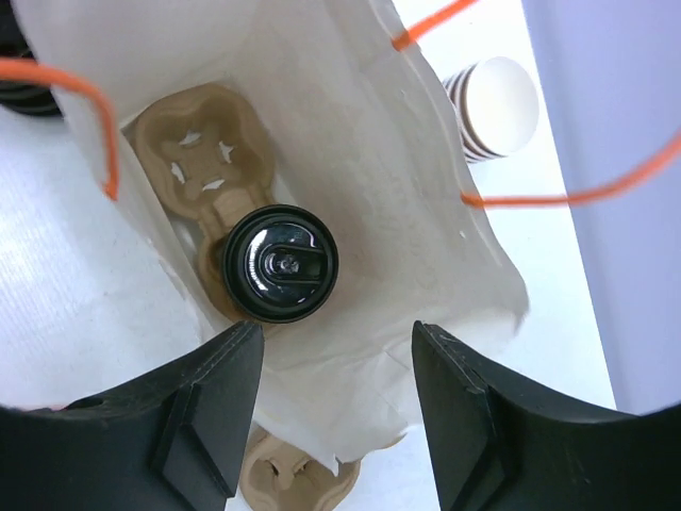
the spot at (88, 254)/the spot at (49, 462) farther from lens: The spot at (88, 254)
real distance the spot at (49, 462) to the spot at (679, 102): 24.1 inches
distance camera to the spot at (677, 293): 20.9 inches
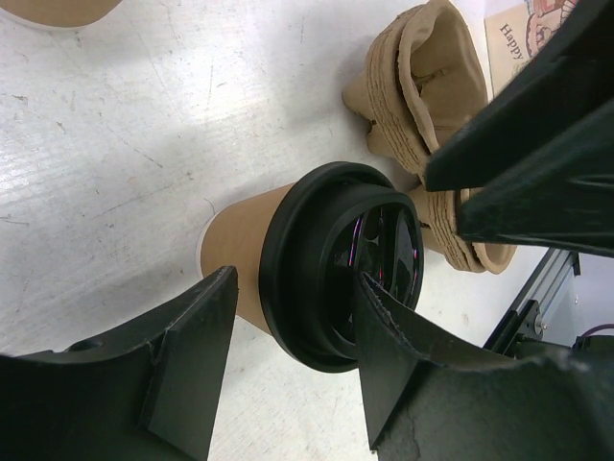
the spot at (565, 156)/the spot at (76, 339) farther from lens: The spot at (76, 339)
real distance the spot at (565, 156) to the spot at (388, 243): 2.7 inches
distance camera to the spot at (224, 44): 8.7 inches
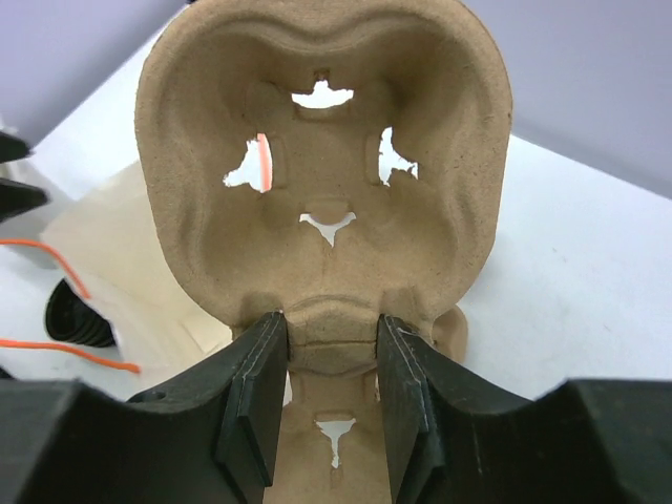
the spot at (499, 34)/the spot at (421, 209) farther from lens: The spot at (499, 34)
real distance the spot at (257, 452) to the spot at (627, 236): 26.2 inches
distance camera to the spot at (627, 236): 23.1 inches
